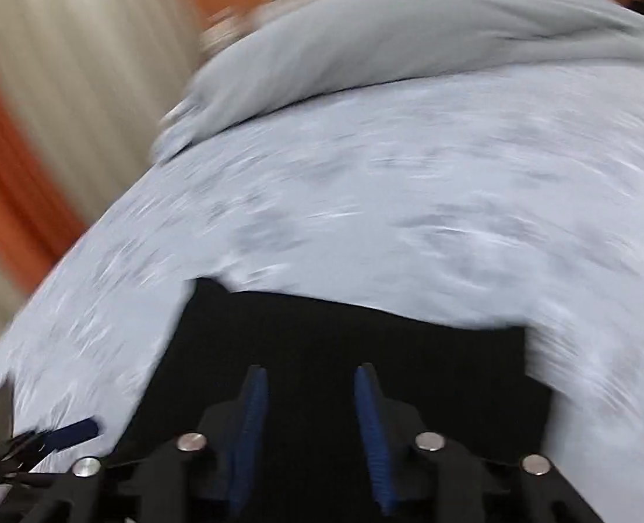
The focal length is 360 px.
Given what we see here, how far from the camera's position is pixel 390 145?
55.1 centimetres

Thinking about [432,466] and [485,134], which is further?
[485,134]

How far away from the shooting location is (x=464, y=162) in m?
0.445

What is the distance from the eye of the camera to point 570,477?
15.0cm

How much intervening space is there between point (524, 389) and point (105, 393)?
0.422 meters

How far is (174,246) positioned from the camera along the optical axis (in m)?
0.547

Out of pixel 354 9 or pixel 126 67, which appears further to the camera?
pixel 126 67

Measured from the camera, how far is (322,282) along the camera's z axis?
1.187ft

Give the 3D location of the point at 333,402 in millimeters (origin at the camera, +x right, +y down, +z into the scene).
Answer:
(9, 98, 237)

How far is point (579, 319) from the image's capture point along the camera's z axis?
0.745 feet

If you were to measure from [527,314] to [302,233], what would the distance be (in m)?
0.280

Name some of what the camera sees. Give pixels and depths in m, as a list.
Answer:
- pants (372, 334): 0.271 m

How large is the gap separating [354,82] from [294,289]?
28.82 inches

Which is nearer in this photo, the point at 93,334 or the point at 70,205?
the point at 93,334

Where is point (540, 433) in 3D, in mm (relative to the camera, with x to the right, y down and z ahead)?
(139, 105, 175)

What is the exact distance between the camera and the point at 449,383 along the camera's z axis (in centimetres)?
22.0

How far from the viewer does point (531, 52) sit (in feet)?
2.258

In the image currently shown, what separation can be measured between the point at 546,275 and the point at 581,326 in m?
0.061
